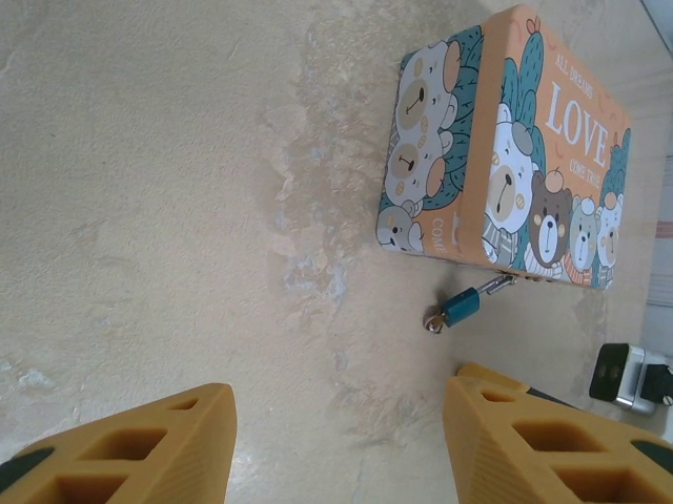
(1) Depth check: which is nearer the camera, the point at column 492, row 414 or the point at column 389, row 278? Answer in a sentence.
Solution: The closer one is the point at column 492, row 414.
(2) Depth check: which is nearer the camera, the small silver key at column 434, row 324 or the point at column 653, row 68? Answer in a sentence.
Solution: The closer one is the small silver key at column 434, row 324.
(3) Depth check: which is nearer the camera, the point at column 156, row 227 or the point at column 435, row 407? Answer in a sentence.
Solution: The closer one is the point at column 156, row 227.
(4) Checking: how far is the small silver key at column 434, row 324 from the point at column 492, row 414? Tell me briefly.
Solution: About 0.212 metres apart.
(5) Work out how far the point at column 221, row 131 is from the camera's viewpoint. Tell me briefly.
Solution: Around 0.184 metres.
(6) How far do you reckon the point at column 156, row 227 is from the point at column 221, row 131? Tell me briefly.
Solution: Around 0.052 metres, point to point.
